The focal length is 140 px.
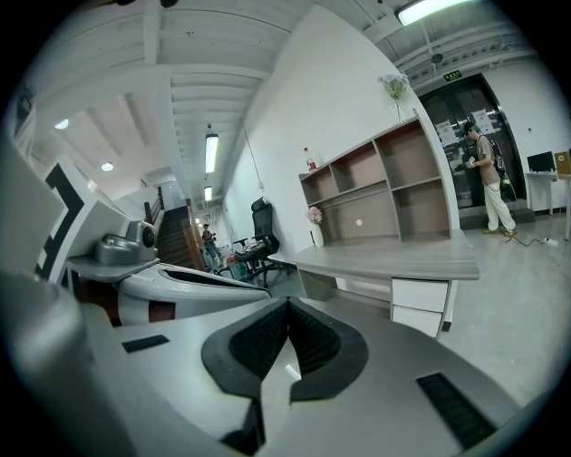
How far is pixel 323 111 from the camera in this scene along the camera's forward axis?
836 mm

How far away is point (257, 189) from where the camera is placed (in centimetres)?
212.2

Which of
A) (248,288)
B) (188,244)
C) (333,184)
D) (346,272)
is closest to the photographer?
(248,288)

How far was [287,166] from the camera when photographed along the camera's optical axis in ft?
4.544

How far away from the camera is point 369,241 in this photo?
763 millimetres

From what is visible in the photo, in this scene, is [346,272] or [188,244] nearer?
[346,272]

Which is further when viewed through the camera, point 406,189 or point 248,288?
point 406,189

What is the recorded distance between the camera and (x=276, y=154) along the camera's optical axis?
147.7cm

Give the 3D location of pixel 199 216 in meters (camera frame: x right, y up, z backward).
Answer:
(-2.768, 0.396, -4.015)

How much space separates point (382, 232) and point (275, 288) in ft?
4.456

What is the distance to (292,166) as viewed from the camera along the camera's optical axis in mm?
1322

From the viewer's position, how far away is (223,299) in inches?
2.99

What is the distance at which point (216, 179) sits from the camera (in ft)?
12.577

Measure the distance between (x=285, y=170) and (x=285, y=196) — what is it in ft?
0.982

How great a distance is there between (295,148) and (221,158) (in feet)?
8.266

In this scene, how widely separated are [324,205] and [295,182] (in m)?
0.449

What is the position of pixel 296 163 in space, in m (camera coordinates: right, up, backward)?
(0.109, 0.632, -1.258)

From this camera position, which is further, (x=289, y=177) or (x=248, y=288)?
(x=289, y=177)

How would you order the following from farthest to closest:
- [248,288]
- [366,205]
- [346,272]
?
1. [366,205]
2. [346,272]
3. [248,288]

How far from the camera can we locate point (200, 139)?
2042 millimetres

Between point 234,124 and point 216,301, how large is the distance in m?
2.895

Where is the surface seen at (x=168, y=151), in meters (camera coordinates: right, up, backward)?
(-2.061, 1.342, -1.786)

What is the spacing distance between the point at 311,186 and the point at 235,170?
236.9cm
